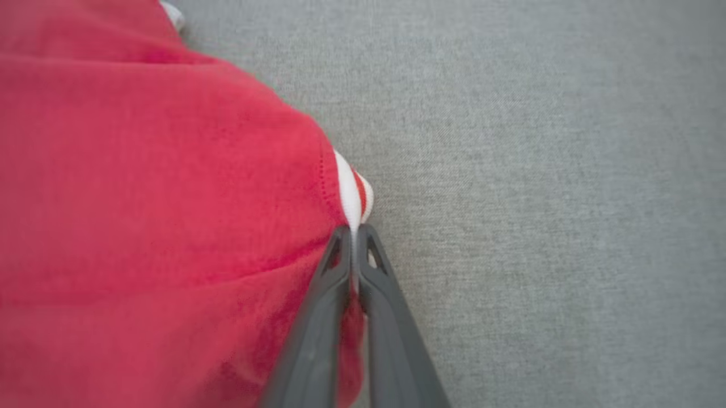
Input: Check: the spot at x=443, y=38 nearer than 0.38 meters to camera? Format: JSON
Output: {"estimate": true}
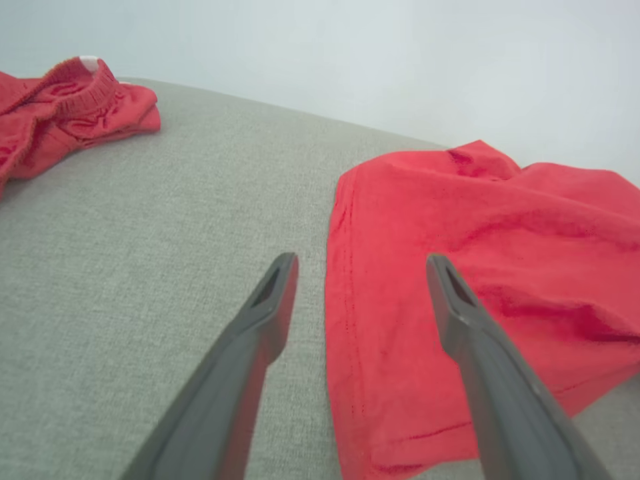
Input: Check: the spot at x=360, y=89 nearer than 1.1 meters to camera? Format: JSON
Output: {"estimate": true}
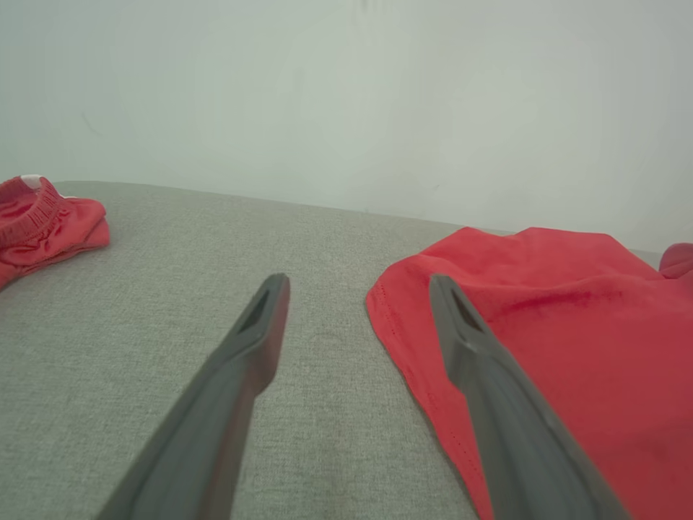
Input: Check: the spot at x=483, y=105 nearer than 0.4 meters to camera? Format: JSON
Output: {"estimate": false}
